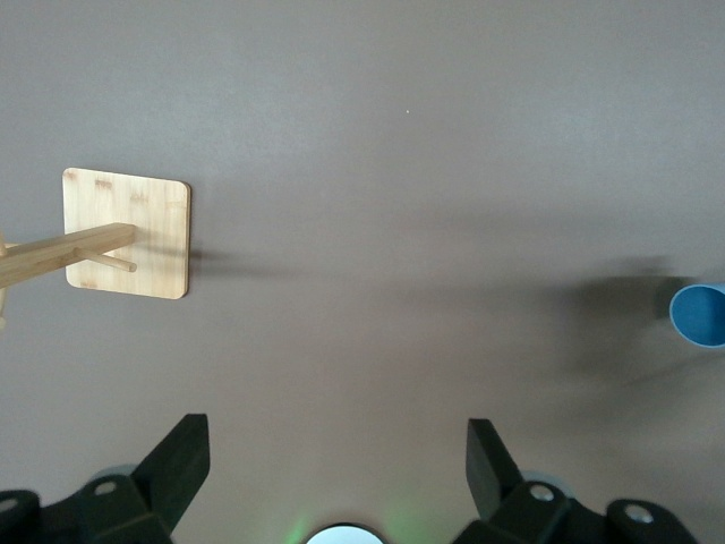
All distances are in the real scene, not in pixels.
distance from the point at (x=128, y=224) to the point at (x=636, y=382) is roughly 75.4 cm
Comparing how far the point at (x=569, y=25) and the point at (x=636, y=382) are from the camera, the nearer is the point at (x=569, y=25).
The range from the camera to the point at (x=642, y=52) is 54.3 cm.
